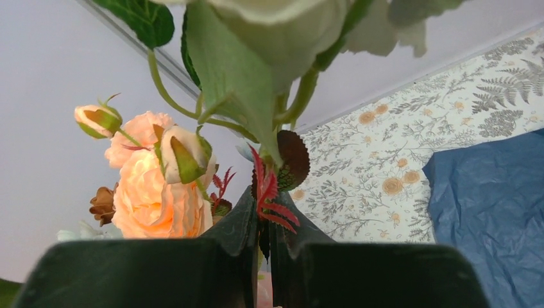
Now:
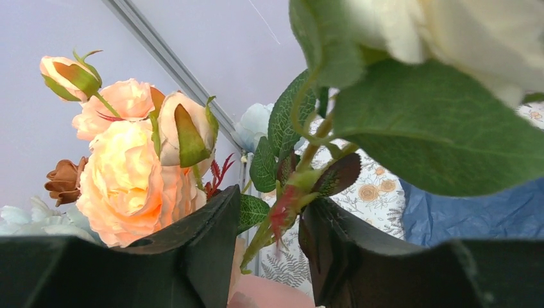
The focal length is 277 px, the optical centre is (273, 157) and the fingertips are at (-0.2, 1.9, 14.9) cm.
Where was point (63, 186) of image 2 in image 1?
[103, 209]
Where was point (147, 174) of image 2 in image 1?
[160, 191]
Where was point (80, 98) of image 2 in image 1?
[107, 135]
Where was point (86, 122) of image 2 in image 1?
[114, 154]
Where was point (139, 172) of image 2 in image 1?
[156, 190]
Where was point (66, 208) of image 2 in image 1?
[107, 227]
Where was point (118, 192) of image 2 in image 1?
[140, 207]
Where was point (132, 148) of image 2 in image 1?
[148, 171]
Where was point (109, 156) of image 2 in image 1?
[132, 180]
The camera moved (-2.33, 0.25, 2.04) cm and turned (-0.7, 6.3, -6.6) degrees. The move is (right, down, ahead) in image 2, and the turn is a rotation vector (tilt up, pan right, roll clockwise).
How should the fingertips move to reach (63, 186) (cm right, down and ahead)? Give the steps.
Match in image 1: (103, 209)
Lens distortion: small
Corrected for the turn = (103, 209) rotated by (0.7, -6.3, 6.6) degrees = (53, 186)
Parallax in x = 53 - 63 = -10 px
Pixels from centre = 53 - 273 = -220 px
Depth = (focal length * move right - pixels from centre * move ahead) / parallax = (277 * (-2.33) - (-220) * 2.04) / (-10) = (-645.41 - (-448.8)) / (-10) = -196.61 / (-10) = 19.7 cm
Right of the camera: about -15.2 cm
Down from the camera: about 2.1 cm
From the fingertips = (right, down, depth) - fingertips = (-15.2, 2.1, 19.7) - (-0.2, 1.9, 14.9) = (-15.0, 0.2, 4.8) cm
Between the fingers? no
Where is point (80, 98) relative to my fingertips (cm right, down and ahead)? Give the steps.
Match in image 1: (107, 135)
Lens distortion: small
Corrected for the turn = (107, 135) rotated by (0.7, -6.3, 6.6) degrees = (67, 108)
Parallax in x = 67 - 80 = -13 px
Pixels from centre = 67 - 273 = -206 px
Depth = (focal length * move right - pixels from centre * move ahead) / parallax = (277 * (-2.33) - (-206) * 2.04) / (-13) = (-645.41 - (-420.24)) / (-13) = -225.17 / (-13) = 17.3 cm
Right of the camera = (x - centre x) * depth / focal length = (80 - 273) * 17.3 / 277 = -12.1 cm
Down from the camera = (y - centre y) * depth / focal length = (98 - 157) * 17.3 / 277 = -3.7 cm
From the fingertips = (right, down, depth) - fingertips = (-12.1, -3.7, 17.3) - (-0.2, 1.9, 14.9) = (-11.9, -5.6, 2.4) cm
Between the fingers? no
